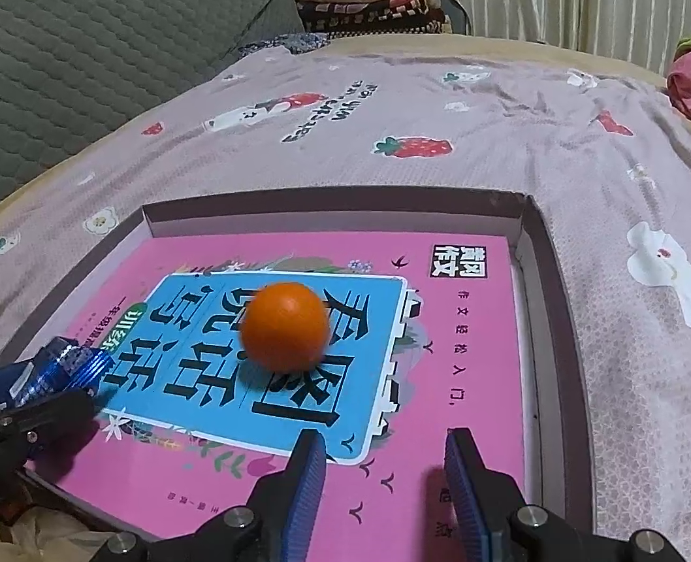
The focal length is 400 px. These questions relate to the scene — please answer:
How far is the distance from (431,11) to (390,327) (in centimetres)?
198.2

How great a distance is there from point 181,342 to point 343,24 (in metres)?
1.835

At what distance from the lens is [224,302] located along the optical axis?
0.732 ft

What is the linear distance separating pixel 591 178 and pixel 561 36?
2.422 m

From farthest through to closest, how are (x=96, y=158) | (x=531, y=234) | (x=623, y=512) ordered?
(x=96, y=158)
(x=531, y=234)
(x=623, y=512)

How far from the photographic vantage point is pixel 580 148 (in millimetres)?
353

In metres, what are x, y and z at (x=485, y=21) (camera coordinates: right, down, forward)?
(0.816, -1.697, 2.056)

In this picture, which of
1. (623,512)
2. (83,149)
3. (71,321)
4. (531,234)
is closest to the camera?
(623,512)

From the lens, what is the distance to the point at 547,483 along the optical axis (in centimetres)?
10.7

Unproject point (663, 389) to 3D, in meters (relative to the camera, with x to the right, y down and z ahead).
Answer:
(0.141, 0.044, 0.132)

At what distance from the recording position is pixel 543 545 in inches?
2.13

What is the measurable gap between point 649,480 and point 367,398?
0.117m

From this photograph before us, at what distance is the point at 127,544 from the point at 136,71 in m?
1.091

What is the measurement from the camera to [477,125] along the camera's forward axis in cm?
41.8

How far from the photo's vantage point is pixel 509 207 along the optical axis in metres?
0.231

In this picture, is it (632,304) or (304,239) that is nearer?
(632,304)

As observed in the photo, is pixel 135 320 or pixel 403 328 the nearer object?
pixel 403 328

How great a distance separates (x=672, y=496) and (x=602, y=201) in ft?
0.787

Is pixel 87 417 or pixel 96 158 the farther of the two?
pixel 96 158

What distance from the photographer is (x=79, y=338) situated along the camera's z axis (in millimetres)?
223

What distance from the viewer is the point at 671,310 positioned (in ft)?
0.548

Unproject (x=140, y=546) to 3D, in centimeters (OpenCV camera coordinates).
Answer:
(-4.4, 5.1, 6.1)

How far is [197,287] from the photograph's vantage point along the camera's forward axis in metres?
0.242
